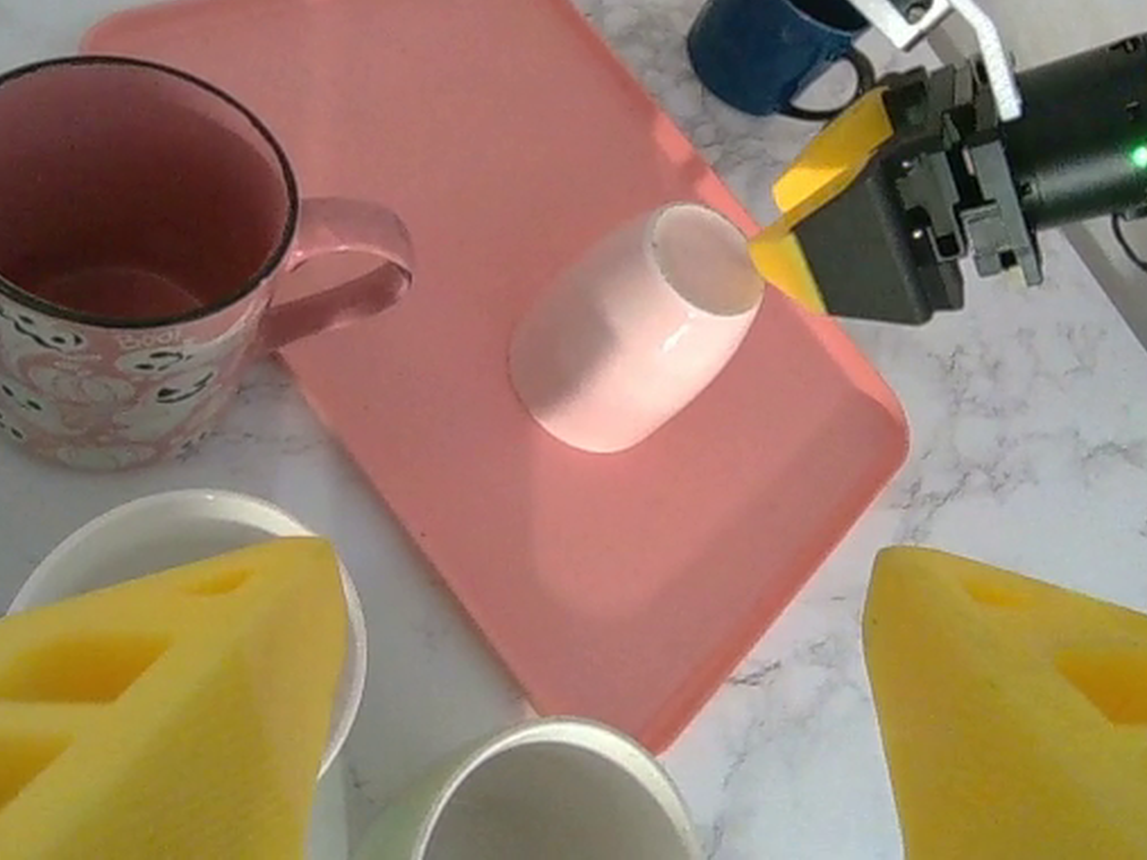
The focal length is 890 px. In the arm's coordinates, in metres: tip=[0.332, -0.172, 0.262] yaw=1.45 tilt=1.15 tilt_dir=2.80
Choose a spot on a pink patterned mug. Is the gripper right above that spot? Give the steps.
Pink patterned mug: at (121, 216)
Where the gripper would land: (260, 780)
Error right in the image ≈ -0.089 m
Error up in the image ≈ 0.160 m
Image right, in the arm's axes = (cos(yaw), sin(yaw)) = (cos(1.45), sin(1.45)) = (0.121, 0.993)
Image up, in the arm's axes = (-sin(yaw), cos(yaw)) = (-0.993, 0.121)
Move = error right × image right + error up × image up = -0.089 × (0.121, 0.993) + 0.160 × (-0.993, 0.121) = (-0.170, -0.069) m
Target = tip + move = (0.332, -0.172) + (-0.170, -0.069) = (0.162, -0.241) m
Length of the move = √((-0.170)² + (-0.069)²) = 0.183 m
Lined up (within 0.02 m)? 0.183 ≥ 0.02, so no
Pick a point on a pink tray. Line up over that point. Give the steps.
Pink tray: at (433, 80)
Where the gripper would land: (260, 780)
Error right in the image ≈ 0.014 m
Error up in the image ≈ 0.322 m
Image right, in the arm's axes = (cos(yaw), sin(yaw)) = (cos(1.45), sin(1.45)) = (0.121, 0.993)
Image up, in the arm's axes = (-sin(yaw), cos(yaw)) = (-0.993, 0.121)
Move = error right × image right + error up × image up = 0.014 × (0.121, 0.993) + 0.322 × (-0.993, 0.121) = (-0.318, 0.053) m
Target = tip + move = (0.332, -0.172) + (-0.318, 0.053) = (0.014, -0.119) m
Length of the move = √((-0.318)² + 0.053²) = 0.322 m
Lined up before moving (within 0.02 m)? 0.322 ≥ 0.02, so no
